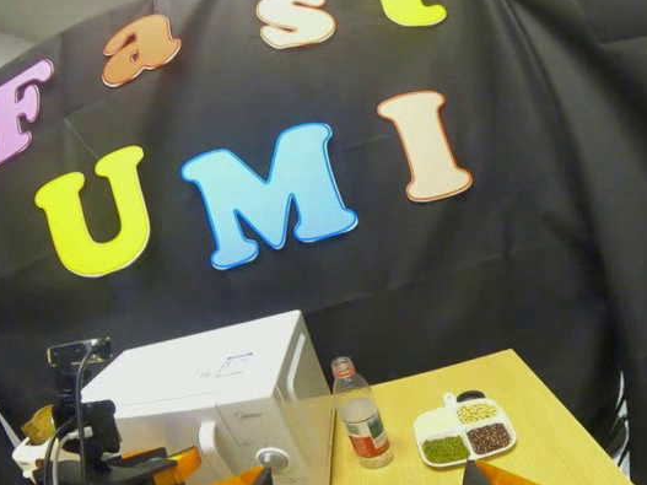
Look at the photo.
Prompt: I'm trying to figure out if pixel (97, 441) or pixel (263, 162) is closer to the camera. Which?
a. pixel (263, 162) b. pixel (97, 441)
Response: b.

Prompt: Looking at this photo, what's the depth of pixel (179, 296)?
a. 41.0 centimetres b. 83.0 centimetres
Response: b.

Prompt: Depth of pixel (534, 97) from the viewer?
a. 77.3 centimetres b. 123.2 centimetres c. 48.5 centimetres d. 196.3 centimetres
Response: a.

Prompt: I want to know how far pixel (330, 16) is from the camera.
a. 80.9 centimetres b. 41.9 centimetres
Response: a.

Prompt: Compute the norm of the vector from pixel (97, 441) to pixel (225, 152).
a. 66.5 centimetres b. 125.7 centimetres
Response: a.

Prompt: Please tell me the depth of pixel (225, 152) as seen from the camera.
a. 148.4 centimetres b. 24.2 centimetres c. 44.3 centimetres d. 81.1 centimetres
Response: d.

